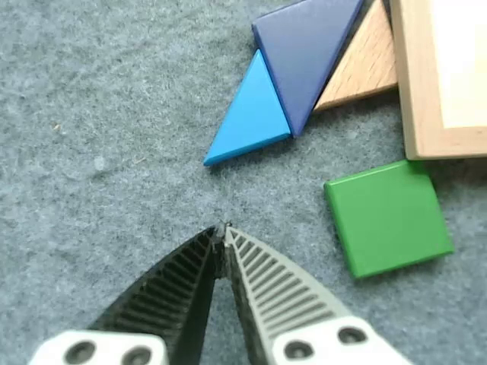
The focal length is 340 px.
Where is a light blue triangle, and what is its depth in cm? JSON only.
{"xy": [252, 115], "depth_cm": 12.6}
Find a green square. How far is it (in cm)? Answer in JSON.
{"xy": [388, 216], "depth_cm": 11.8}
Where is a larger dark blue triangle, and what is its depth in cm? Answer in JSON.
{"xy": [312, 45], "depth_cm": 12.4}
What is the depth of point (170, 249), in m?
0.14
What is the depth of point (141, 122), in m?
0.14
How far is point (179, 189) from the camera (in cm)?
13.6
